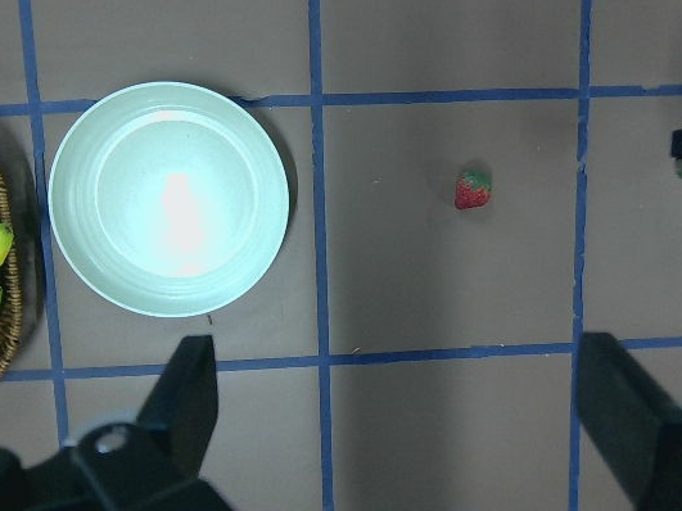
Measured along the approach axis, the fingertips are short of the plate at (x=168, y=182) by 0.354 meters.
With the gripper as reference, the plate at (x=168, y=182) sits to the left.
